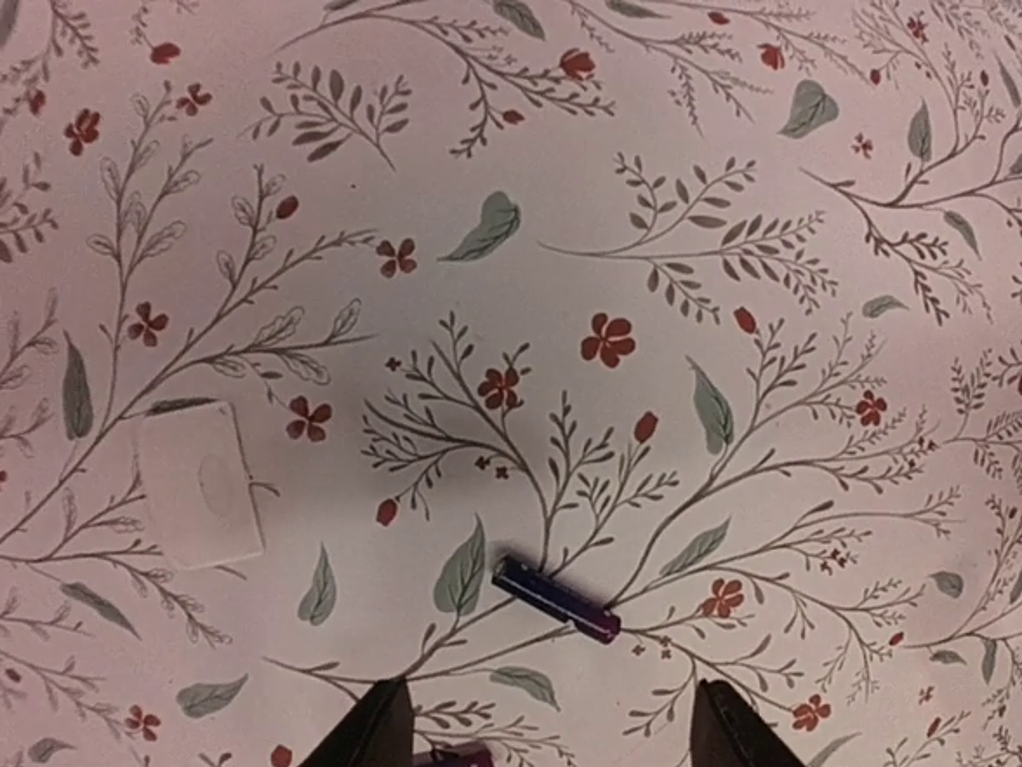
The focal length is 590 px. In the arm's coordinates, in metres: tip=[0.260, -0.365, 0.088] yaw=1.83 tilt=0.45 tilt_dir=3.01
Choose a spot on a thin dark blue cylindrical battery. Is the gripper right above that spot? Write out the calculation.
Thin dark blue cylindrical battery: pixel (515, 578)
Going straight down, the gripper lands at: (505, 581)
Offset right in the image ~ 0.003 m
Offset up in the image ~ 0.001 m
Image right, in the arm's axes = (cos(yaw), sin(yaw)) = (cos(1.83), sin(1.83)) = (-0.256, 0.967)
Image up, in the arm's axes = (-sin(yaw), cos(yaw)) = (-0.967, -0.256)
Move = offset right * image right + offset up * image up = 0.003 * (-0.256, 0.967) + 0.001 * (-0.967, -0.256) = (-0.002, 0.003) m
Goal = tip + move = (0.260, -0.365) + (-0.002, 0.003) = (0.258, -0.362) m
Length of the move = sqrt((-0.002)**2 + 0.003**2) = 0.004 m
Lined up (within 0.02 m)? 0.004 < 0.02, so yes
